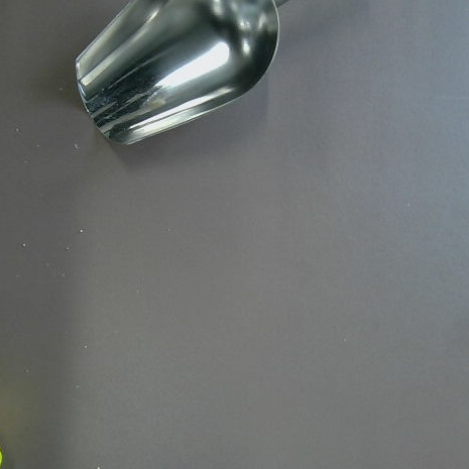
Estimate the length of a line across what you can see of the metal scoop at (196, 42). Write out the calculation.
Actual size ≈ 14.6 cm
Edge pixels: (78, 89), (277, 10)
Size in the image = √((277 - 78)² + (89 - 10)²) = 214 px
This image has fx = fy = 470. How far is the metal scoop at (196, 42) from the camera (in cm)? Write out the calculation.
Depth = focal length · actual size / size in the image = 470 · 14.6 / 214 = 32.1 cm
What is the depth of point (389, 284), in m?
0.364
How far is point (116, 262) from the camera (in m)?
0.350
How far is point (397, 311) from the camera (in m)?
0.365
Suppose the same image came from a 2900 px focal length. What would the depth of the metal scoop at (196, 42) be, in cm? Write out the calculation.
Depth = focal length · actual size / size in the image = 2900 · 14.6 / 214 = 197.9 cm
